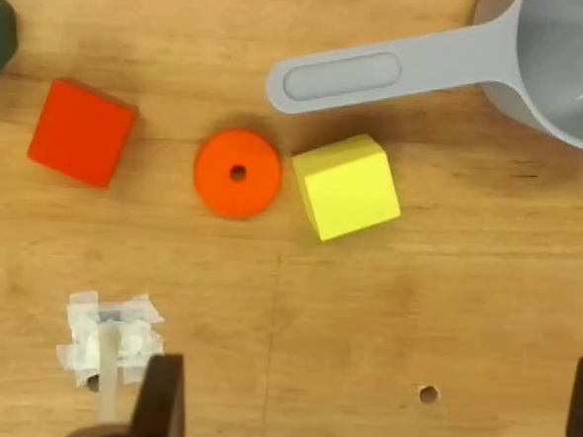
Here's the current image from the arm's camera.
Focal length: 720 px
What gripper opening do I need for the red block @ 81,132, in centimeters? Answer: 3.3 centimeters
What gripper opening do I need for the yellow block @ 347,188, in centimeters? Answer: 3.7 centimeters
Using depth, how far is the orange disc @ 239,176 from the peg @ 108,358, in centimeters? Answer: 10.1 centimeters
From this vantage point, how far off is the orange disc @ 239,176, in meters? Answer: 0.309 meters
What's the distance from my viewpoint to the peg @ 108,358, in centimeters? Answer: 32.9 centimeters
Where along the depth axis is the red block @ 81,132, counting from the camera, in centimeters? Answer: 27.4 centimeters
